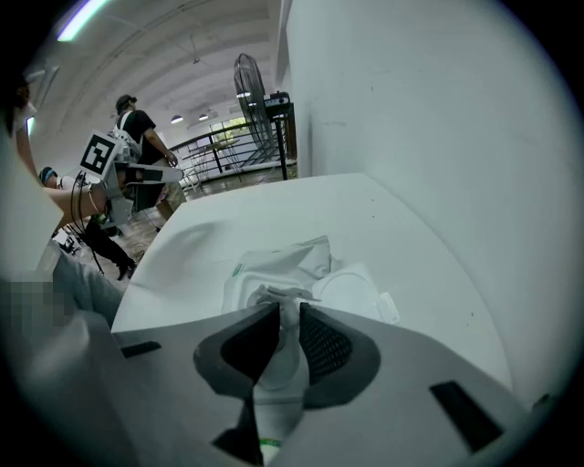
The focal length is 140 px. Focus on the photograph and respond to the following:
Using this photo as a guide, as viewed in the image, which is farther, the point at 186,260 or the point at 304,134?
the point at 304,134

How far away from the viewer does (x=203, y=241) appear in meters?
0.231

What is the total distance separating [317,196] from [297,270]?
8.31 inches

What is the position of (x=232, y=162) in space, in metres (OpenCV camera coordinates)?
(-1.259, -1.557, 2.597)

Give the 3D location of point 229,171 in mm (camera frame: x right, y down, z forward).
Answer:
(-1338, -1405, 2669)

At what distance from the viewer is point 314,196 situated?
0.301 m

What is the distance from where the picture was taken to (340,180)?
1.165ft

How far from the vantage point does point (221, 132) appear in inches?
84.31

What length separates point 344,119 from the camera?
407 mm

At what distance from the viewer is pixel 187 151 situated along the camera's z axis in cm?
231.0

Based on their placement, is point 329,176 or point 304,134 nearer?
point 329,176

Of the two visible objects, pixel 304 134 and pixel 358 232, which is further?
pixel 304 134

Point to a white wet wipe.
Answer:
[273,295]

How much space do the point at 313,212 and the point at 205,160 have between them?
321.3 cm

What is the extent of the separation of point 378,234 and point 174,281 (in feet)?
1.077

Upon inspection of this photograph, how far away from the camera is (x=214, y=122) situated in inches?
103.28

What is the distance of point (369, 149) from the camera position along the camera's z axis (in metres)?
0.332

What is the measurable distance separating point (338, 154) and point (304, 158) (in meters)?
0.822
